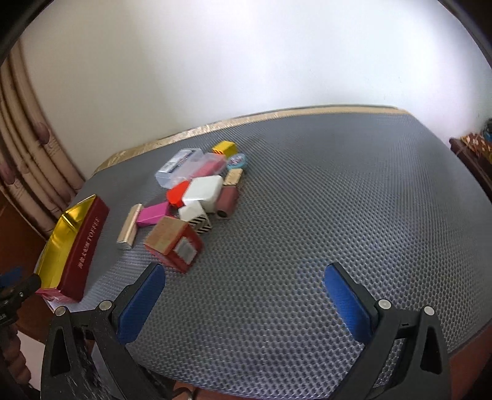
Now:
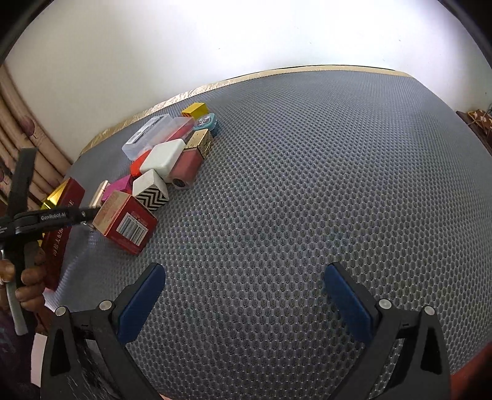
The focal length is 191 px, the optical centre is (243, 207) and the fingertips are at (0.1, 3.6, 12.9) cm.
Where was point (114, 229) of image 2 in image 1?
[172, 249]
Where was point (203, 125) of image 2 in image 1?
[236, 164]
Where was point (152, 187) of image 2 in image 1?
[201, 216]
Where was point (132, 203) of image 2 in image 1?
[188, 228]
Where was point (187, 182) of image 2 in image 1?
[228, 214]
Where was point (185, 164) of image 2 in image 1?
[226, 199]
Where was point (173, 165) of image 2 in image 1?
[216, 198]
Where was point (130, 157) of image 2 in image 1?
[162, 184]
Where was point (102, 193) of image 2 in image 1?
[137, 214]
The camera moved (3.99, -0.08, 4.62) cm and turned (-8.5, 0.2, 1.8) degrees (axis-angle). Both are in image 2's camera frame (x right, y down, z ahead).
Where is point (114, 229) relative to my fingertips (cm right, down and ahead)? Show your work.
In image 1: (172, 249)
Lens distortion: too large to triangulate
Estimated depth ≈ 13.4 cm
Right of the camera ≈ -10.9 cm
Down from the camera ≈ 1.9 cm
From the fingertips = (right, down, depth) - fingertips = (-10.9, 1.9, 13.4) - (0.1, 3.6, 12.9) = (-11.0, -1.7, 0.5) cm
Between the fingers? no
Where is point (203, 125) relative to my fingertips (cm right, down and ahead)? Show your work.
In image 1: (236, 164)
Lens distortion: too large to triangulate
Estimated depth ≈ 23.2 cm
Right of the camera ≈ -5.3 cm
Down from the camera ≈ -10.8 cm
From the fingertips = (right, down, depth) - fingertips = (-5.3, -10.8, 23.2) - (0.1, 3.6, 12.9) = (-5.4, -14.4, 10.3) cm
Between the fingers? no
